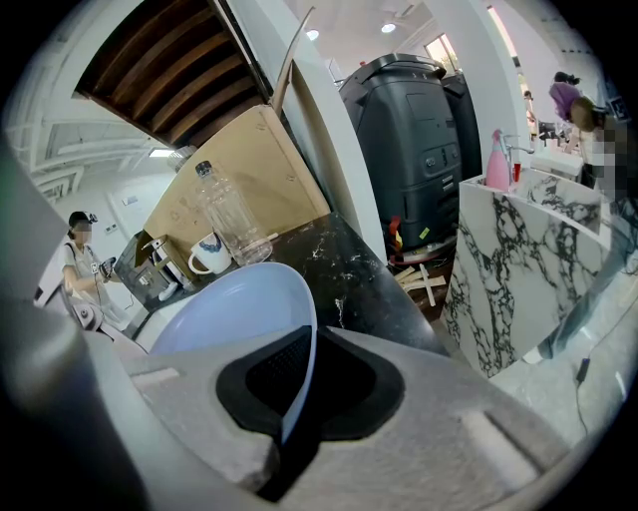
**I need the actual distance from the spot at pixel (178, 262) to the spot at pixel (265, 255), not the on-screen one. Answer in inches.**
approximately 12.7 in

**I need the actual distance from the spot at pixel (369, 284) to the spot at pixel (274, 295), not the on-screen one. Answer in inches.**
approximately 4.2 in

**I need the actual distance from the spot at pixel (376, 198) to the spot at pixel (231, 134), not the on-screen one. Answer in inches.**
approximately 27.7 in

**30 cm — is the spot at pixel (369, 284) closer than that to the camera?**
yes

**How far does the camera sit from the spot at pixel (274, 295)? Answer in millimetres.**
approximately 169 mm

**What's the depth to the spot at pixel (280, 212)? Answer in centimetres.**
approximately 35.7 cm

